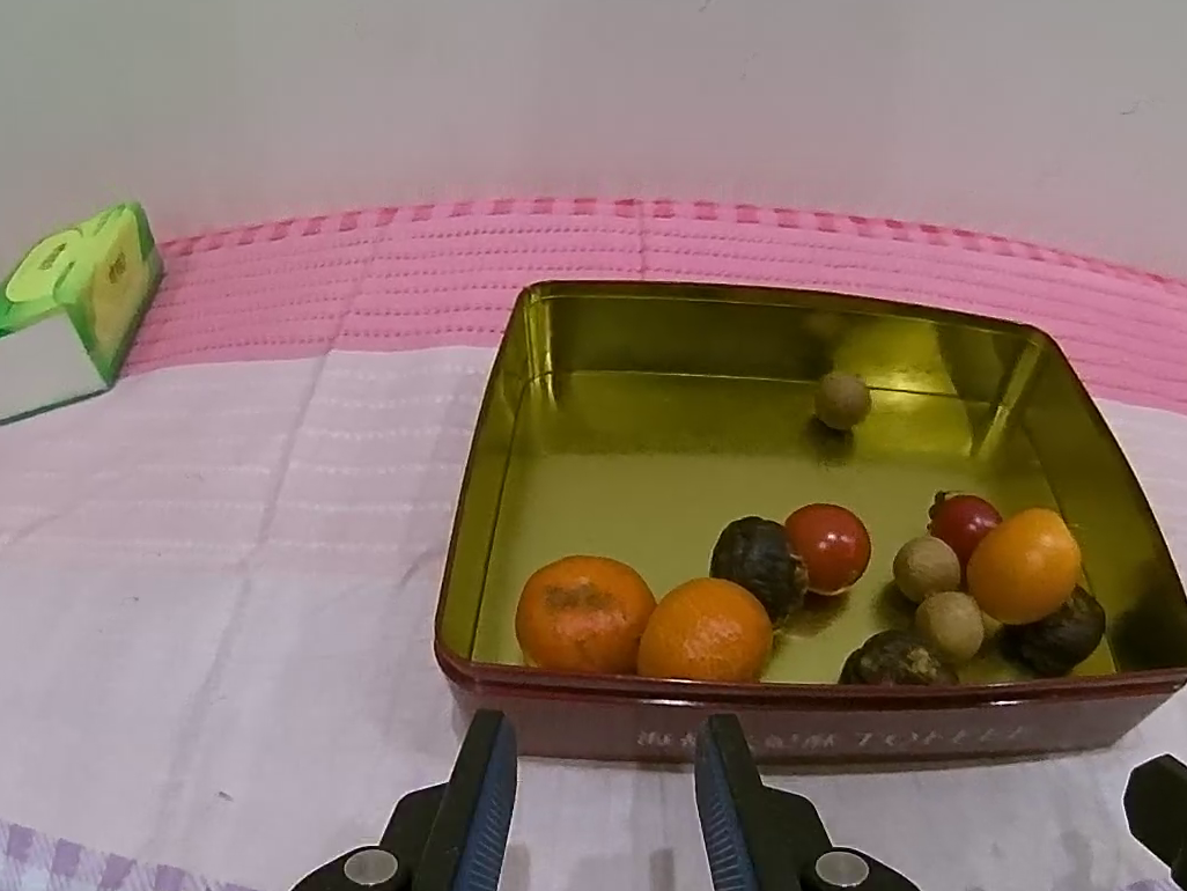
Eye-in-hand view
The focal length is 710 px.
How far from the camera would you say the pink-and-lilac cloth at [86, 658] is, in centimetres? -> around 22.2 cm
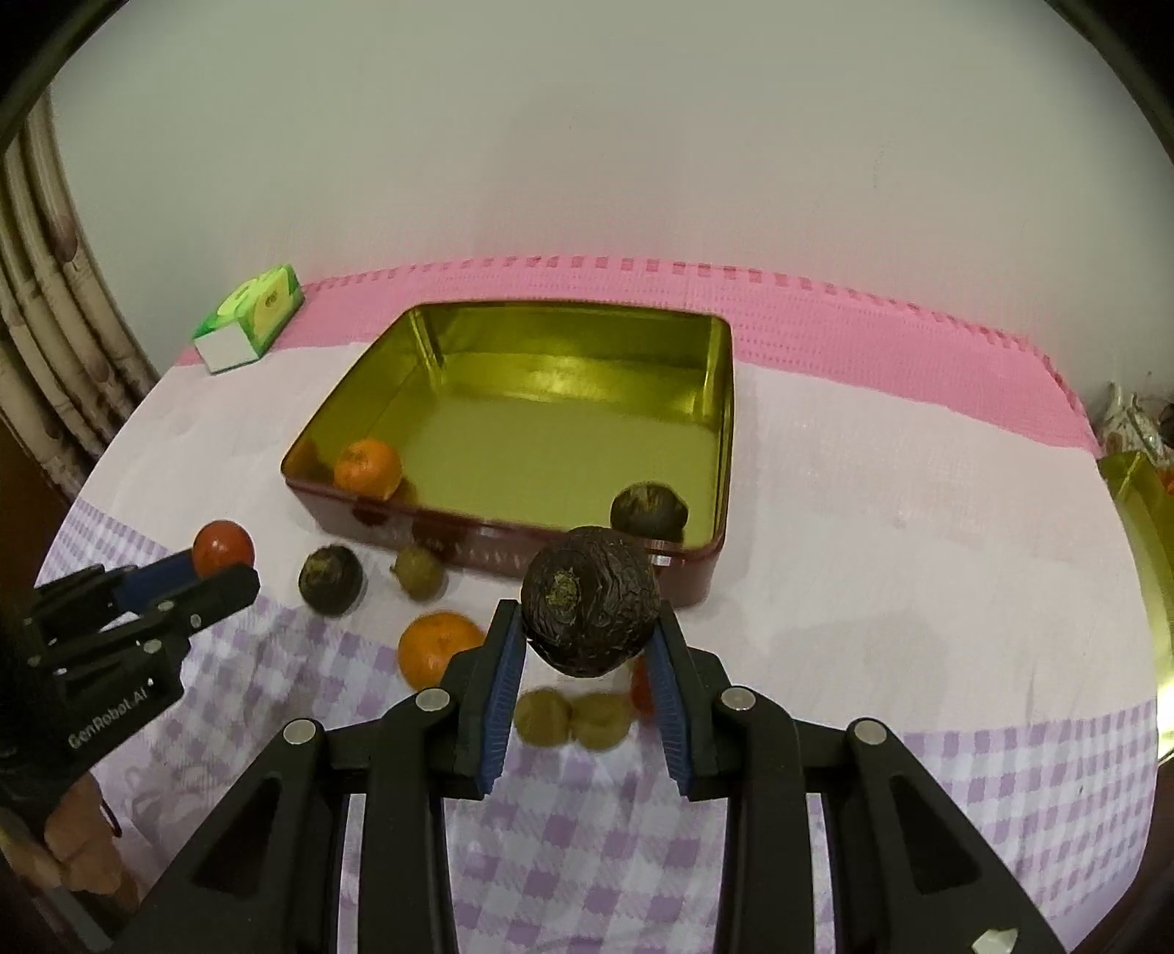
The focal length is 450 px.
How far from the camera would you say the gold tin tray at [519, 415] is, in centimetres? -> around 29.0 cm
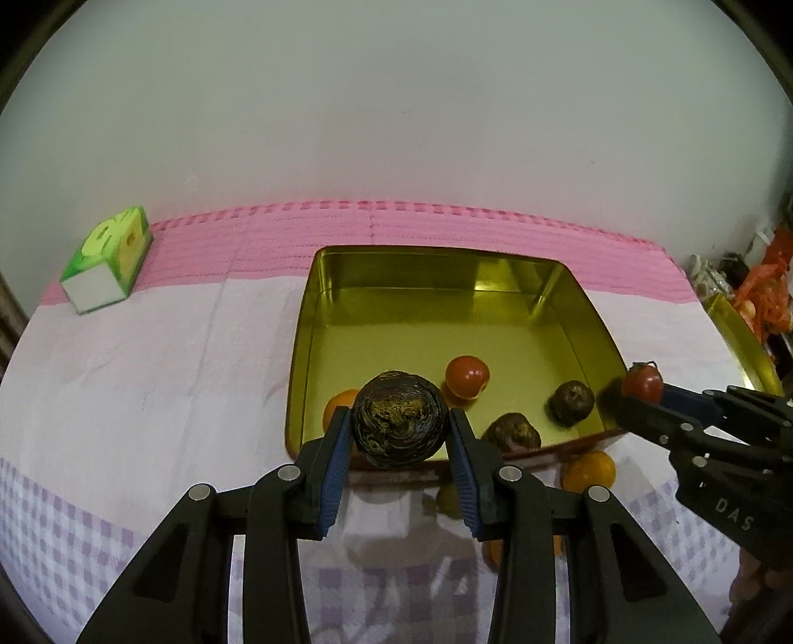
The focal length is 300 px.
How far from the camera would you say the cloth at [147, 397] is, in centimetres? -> around 18.4 cm
